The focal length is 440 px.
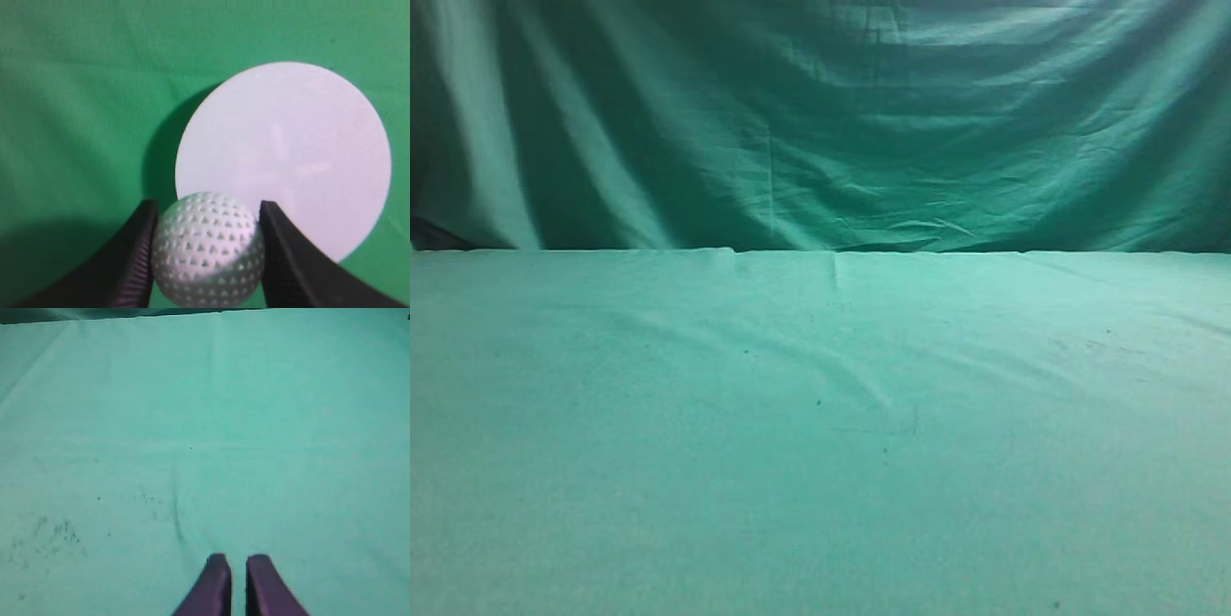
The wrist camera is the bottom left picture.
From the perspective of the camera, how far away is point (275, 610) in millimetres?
85

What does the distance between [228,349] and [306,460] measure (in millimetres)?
247

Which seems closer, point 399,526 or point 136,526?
point 399,526

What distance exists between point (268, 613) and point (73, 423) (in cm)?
40.6

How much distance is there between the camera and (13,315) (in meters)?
0.745

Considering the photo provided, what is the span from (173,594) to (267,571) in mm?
190

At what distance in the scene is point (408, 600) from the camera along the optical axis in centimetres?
25.4

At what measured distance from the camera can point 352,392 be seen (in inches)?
17.52

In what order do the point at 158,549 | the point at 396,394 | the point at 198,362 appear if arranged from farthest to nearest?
the point at 198,362, the point at 396,394, the point at 158,549

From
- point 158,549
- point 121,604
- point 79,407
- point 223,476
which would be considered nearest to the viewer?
point 121,604

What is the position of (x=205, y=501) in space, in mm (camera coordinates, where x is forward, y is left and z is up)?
(342, 0, -31)

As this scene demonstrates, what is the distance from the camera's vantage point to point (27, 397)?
1.680 feet

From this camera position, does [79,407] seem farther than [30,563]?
Yes

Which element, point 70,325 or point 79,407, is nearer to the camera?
point 79,407

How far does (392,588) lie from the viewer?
0.262 metres

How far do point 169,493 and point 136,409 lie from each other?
145 millimetres

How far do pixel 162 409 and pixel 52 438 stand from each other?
4.33 inches

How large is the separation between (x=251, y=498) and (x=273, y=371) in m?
0.214

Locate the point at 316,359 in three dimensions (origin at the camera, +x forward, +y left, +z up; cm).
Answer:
(51.4, -13.2, 12.3)

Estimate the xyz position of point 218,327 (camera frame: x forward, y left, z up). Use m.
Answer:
(0.622, -0.019, 0.190)

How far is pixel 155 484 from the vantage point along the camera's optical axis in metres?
0.366

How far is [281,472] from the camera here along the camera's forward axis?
0.359m

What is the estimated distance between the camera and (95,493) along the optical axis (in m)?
0.367
